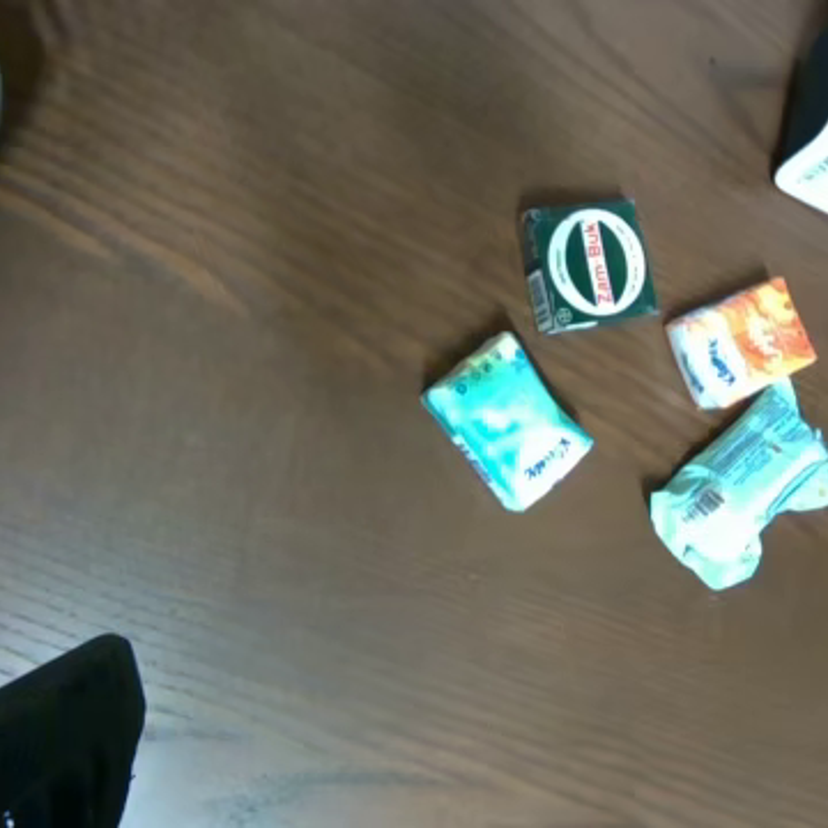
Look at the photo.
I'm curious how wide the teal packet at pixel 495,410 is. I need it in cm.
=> 5.0 cm.
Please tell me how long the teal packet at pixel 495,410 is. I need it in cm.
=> 7.3 cm.
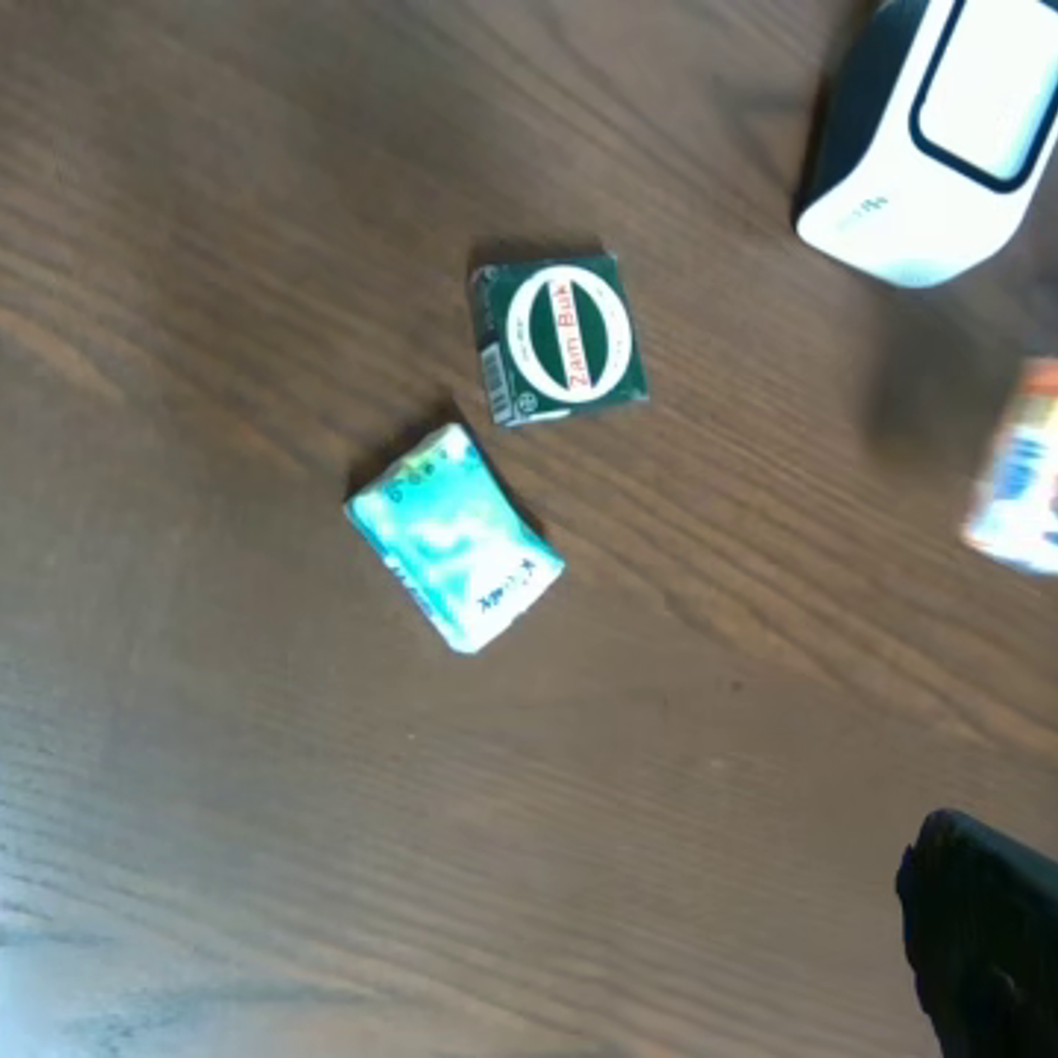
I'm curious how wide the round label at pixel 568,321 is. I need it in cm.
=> 5.4 cm.
